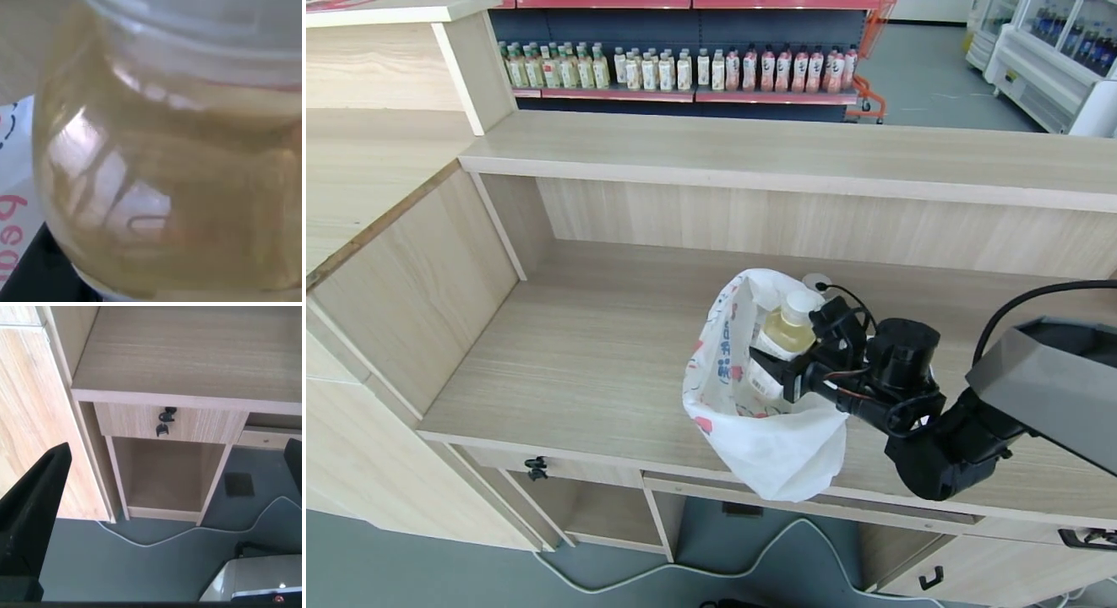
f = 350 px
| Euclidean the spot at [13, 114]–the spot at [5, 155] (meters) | 0.02 |
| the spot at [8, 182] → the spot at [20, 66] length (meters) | 0.23 |
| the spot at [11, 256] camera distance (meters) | 0.18 |
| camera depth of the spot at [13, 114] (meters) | 0.17 |
